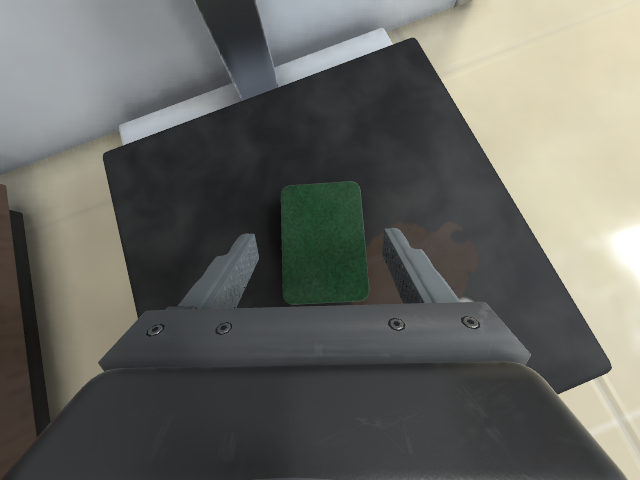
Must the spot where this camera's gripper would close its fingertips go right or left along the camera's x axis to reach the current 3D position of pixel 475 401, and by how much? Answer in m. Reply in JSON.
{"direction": "right", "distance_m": 0.032}

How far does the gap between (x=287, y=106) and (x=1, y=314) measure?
37.1 cm

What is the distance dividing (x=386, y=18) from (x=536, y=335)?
424 millimetres

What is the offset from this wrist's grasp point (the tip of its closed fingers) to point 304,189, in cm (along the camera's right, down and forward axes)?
(-1.2, -4.3, 2.9)

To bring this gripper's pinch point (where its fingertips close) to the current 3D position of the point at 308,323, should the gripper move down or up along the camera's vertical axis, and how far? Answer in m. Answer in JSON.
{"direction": "down", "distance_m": 0.022}

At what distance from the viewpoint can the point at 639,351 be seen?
0.845 feet

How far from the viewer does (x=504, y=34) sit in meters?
0.344

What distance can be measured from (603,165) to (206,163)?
0.474m

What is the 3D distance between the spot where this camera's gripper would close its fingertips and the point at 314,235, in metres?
0.022

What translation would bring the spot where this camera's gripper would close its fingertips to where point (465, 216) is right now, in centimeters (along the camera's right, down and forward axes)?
(13.2, -2.4, 5.1)

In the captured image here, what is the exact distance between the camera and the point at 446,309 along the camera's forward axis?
0.072m

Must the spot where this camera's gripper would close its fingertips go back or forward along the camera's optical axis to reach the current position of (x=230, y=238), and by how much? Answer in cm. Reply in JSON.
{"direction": "forward", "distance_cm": 5.7}

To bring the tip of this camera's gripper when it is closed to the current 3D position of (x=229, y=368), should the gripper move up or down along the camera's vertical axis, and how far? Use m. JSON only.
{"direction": "down", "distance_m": 0.029}

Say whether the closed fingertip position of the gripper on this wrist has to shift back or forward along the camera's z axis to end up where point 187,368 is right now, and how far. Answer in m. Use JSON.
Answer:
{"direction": "back", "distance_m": 0.104}

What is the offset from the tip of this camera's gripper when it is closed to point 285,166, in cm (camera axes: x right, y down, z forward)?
(-3.3, -7.4, 6.8)

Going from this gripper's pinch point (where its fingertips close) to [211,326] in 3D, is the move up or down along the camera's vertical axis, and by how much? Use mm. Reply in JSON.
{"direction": "down", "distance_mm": 23}

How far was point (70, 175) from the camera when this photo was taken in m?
0.333

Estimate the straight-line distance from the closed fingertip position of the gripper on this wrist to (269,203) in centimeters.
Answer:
8.6

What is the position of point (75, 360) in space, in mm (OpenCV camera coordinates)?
(-292, 144, 284)

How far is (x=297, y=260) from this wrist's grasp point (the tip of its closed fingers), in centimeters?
2.8
